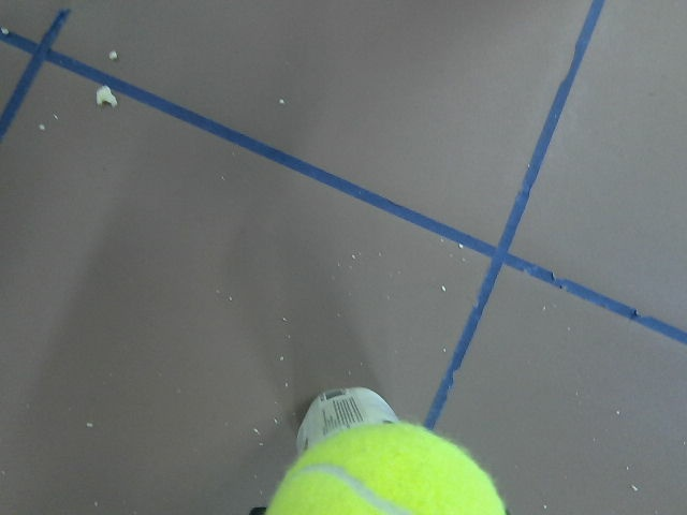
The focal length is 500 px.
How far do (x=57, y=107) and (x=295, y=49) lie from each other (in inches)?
7.46

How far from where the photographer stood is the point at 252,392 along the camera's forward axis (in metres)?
0.384

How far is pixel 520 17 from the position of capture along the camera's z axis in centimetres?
41.0

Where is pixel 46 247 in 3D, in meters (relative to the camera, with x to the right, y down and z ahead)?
(-0.226, -0.009, 0.379)

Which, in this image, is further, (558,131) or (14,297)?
(558,131)

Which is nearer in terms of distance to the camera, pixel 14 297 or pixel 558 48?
pixel 14 297

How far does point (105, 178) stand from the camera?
385mm

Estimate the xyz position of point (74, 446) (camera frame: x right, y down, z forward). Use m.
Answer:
(-0.202, 0.141, 0.373)

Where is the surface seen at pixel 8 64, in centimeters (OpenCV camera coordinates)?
(-25.5, -14.8, 37.7)

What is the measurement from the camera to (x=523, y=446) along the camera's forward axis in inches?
15.59

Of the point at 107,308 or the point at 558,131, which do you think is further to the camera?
the point at 558,131

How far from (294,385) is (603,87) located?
0.350 meters

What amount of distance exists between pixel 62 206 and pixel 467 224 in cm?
31.5

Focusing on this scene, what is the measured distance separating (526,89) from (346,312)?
9.24 inches

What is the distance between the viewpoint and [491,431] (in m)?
0.394

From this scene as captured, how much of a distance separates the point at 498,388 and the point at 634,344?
0.120 meters

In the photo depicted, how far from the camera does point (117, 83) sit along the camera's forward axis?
38.5 cm

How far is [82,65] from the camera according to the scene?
380 millimetres

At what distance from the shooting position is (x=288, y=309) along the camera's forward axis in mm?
389

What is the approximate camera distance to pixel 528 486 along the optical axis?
395mm

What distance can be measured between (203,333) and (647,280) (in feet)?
1.183
